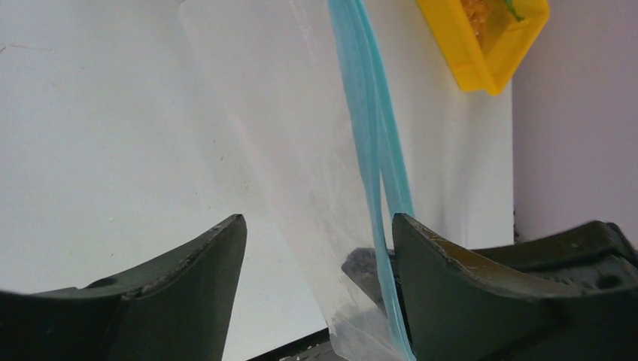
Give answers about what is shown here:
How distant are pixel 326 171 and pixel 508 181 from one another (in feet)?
1.447

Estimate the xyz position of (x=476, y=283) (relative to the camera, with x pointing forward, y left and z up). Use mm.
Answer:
(72, -35, -23)

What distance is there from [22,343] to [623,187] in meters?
0.786

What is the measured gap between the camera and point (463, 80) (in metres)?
0.520

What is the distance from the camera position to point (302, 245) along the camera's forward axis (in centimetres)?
38.0

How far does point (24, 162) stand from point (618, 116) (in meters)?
0.822

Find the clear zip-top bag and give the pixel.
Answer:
[301, 150]

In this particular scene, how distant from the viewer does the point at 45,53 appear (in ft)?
0.805

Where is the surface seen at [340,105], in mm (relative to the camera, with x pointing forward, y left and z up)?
(403, -24, 94)

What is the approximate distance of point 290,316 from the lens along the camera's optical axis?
376 millimetres

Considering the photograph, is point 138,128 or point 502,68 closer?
point 138,128

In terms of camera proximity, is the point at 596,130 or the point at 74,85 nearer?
the point at 74,85

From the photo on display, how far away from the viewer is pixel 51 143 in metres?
0.249

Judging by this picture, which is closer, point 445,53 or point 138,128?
point 138,128

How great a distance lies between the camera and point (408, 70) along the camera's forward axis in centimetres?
46.8

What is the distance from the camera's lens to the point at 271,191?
1.168 ft

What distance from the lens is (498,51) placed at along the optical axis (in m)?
0.545

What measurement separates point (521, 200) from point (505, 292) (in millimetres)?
775
